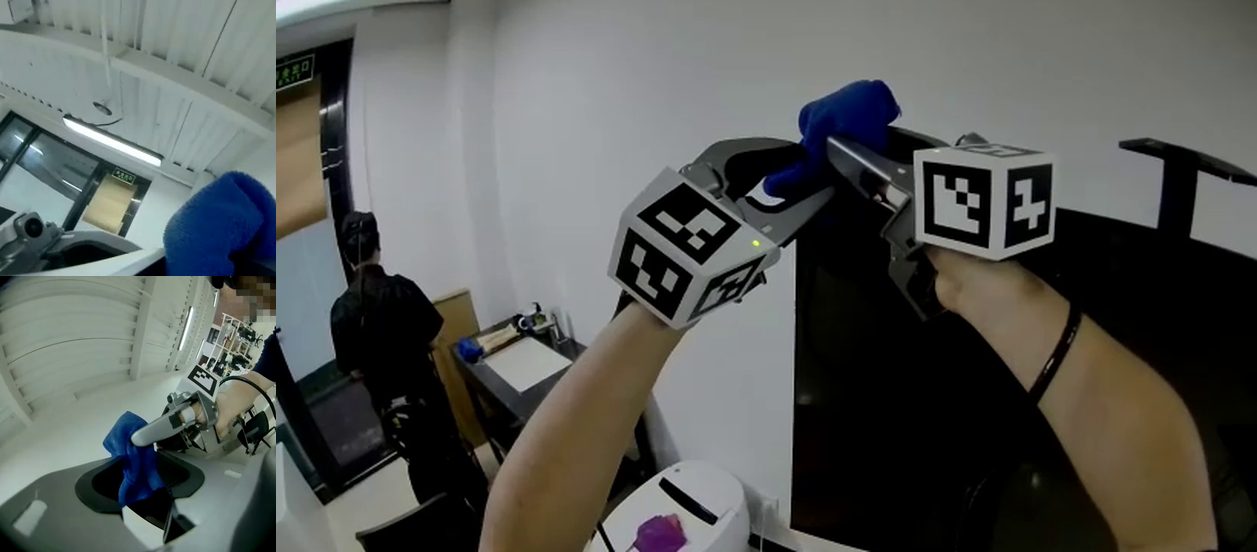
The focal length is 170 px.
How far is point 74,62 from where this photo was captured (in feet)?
6.25

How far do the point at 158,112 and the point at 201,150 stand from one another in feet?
2.22

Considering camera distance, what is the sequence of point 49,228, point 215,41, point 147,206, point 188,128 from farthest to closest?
point 147,206
point 188,128
point 215,41
point 49,228

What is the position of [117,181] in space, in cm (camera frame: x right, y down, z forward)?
(-36.3, 69.4, 279.9)

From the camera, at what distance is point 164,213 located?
2221 millimetres

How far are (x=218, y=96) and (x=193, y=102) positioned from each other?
37.0 centimetres

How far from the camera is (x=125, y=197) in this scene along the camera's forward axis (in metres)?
2.65

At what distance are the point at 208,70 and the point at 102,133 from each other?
3.827 ft

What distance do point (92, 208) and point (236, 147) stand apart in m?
2.28

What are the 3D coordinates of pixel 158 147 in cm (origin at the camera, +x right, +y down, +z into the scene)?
(28.8, 13.6, 237.3)

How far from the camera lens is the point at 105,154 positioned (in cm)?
291.5

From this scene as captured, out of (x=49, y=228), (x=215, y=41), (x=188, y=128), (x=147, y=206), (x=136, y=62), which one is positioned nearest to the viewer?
(x=49, y=228)

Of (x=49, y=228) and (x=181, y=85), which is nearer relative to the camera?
(x=49, y=228)

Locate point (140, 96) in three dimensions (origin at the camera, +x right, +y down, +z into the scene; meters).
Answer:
(0.014, -0.419, 1.782)

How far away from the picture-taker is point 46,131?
11.347ft

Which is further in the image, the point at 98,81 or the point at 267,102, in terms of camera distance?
the point at 98,81

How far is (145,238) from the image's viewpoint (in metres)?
2.04

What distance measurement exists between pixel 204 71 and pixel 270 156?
808 mm

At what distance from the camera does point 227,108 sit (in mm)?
1060

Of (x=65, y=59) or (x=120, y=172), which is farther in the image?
(x=120, y=172)

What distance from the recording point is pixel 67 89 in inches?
94.37

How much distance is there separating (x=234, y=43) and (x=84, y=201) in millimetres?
2770

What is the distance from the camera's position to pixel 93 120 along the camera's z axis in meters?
2.65
